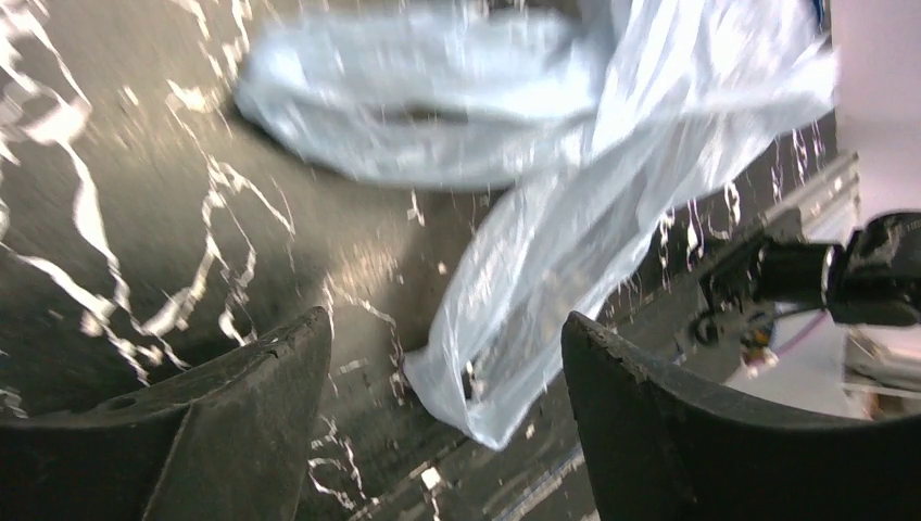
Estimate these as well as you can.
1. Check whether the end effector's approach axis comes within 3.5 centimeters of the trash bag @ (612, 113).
No.
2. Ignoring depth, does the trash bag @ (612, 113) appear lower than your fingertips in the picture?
No.
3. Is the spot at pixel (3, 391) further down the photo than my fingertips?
Yes.
